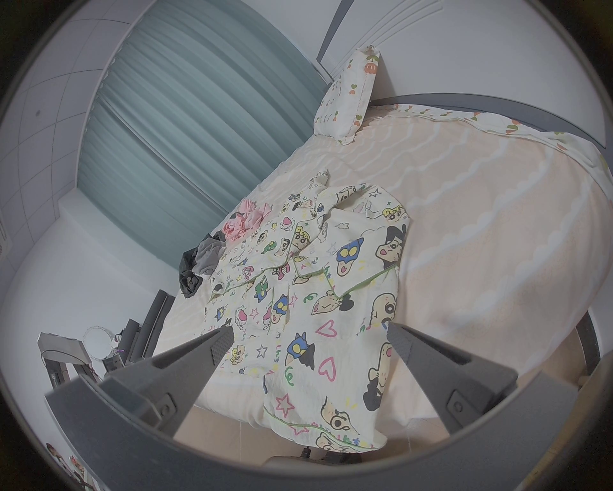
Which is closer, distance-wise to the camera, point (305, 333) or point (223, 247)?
point (305, 333)

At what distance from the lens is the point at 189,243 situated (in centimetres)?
205.8

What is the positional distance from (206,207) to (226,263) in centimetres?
155.7

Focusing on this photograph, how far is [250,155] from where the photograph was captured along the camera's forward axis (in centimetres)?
147.1

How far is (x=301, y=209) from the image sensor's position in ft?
1.336

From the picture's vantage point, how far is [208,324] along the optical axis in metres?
0.376

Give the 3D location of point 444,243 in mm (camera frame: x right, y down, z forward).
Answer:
(155, -3, 152)

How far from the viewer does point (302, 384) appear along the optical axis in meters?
0.161

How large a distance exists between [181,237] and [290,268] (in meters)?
2.413

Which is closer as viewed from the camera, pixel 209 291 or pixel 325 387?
pixel 325 387

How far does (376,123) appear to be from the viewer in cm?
48.2

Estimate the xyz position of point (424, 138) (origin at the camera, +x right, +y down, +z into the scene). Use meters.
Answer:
(0.253, -0.229, 0.267)

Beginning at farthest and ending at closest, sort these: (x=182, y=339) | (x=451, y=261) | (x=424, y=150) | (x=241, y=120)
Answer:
(x=241, y=120), (x=182, y=339), (x=424, y=150), (x=451, y=261)

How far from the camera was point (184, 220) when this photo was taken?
182.9cm

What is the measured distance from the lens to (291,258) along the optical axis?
316mm

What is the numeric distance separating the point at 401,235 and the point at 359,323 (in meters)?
0.113

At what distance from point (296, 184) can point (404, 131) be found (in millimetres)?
413

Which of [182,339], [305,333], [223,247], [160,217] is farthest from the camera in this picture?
[160,217]

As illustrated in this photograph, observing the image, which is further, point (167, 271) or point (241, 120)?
point (167, 271)

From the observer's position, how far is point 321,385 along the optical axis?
0.480 ft

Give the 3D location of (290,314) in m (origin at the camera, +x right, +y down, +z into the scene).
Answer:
(-0.024, 0.103, 0.237)

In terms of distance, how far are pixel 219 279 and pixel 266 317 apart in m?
0.360

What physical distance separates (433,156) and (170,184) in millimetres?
2275
